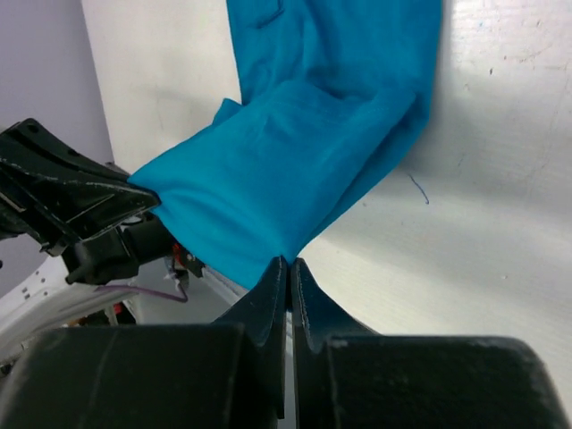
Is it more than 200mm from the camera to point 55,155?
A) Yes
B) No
A

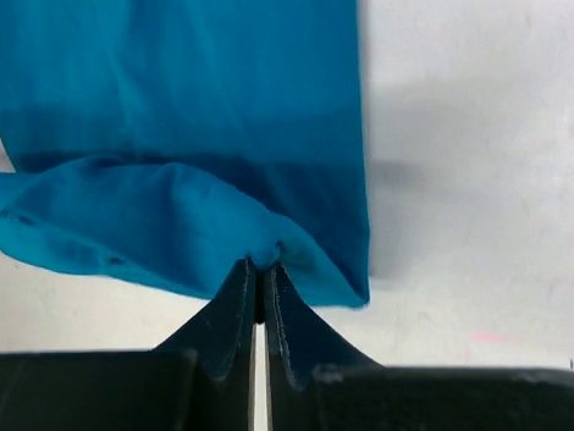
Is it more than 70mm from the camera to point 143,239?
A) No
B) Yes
B

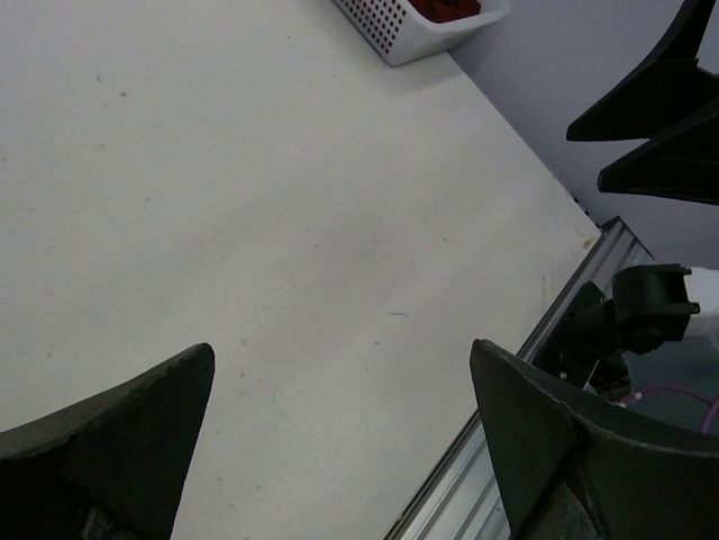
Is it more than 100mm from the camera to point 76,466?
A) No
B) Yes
A

